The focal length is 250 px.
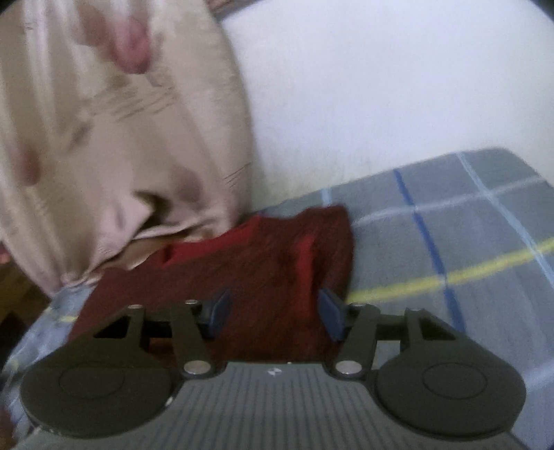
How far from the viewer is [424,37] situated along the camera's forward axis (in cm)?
21.7

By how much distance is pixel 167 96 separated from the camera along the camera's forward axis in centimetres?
36.4

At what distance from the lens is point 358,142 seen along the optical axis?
13.42 inches

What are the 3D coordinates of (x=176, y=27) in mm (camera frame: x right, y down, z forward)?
(-136, -286, 261)

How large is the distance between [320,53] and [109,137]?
347 millimetres

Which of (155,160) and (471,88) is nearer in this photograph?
(471,88)

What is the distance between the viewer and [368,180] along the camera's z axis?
342mm

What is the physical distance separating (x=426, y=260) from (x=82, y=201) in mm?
729

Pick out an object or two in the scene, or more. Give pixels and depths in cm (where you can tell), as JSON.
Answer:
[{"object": "checked bed", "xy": [450, 242], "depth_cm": 20.8}, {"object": "bunched maroon garment", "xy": [277, 262]}]

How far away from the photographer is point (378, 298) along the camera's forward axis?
0.205 meters

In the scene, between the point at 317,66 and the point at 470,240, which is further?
the point at 317,66

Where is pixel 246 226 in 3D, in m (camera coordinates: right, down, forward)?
(-0.036, -0.006, 0.354)

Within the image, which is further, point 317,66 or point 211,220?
point 211,220

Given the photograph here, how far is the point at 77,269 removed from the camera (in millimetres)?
559

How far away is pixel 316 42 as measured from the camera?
0.272 meters

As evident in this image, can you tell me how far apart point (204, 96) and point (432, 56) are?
1.037ft

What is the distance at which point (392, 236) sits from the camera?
0.251 m

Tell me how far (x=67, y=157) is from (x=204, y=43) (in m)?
0.471
